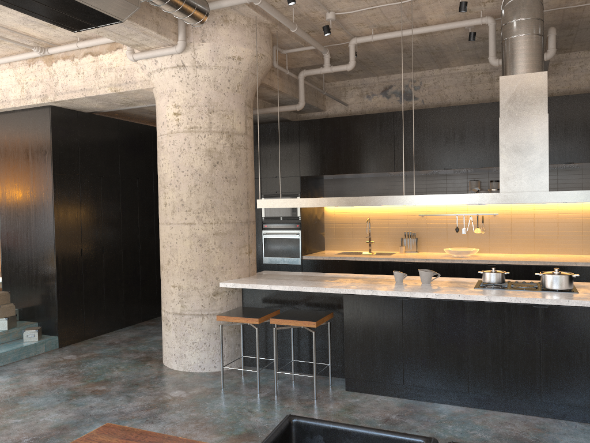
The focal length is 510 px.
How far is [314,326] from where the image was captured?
4.48m

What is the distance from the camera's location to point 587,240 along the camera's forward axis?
23.5 feet

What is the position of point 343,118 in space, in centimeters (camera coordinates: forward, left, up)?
(750, -71, 151)

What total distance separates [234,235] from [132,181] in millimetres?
2900

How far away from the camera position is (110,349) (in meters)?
6.28

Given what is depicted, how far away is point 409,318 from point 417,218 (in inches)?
153

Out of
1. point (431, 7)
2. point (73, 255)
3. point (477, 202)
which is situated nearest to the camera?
point (477, 202)

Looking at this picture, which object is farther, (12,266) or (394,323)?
(12,266)

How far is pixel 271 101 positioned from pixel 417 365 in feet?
15.6

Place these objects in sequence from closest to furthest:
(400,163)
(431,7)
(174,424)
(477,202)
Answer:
1. (174,424)
2. (477,202)
3. (431,7)
4. (400,163)

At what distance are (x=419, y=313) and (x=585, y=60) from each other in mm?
5029

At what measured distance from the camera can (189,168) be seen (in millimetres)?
5291

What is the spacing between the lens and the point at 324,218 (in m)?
8.75

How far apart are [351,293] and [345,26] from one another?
320cm

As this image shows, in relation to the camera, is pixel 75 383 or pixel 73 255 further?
pixel 73 255

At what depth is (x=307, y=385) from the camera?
4882mm

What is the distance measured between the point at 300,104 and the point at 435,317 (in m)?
3.28

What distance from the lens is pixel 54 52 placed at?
589 centimetres

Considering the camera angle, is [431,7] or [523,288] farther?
[431,7]

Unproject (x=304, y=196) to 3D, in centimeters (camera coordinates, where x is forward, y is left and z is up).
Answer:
(796, -15, 38)

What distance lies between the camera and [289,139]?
786 cm

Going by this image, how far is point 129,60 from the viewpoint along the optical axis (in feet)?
18.4

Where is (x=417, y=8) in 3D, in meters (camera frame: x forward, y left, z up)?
(5.46, -1.31, 2.27)
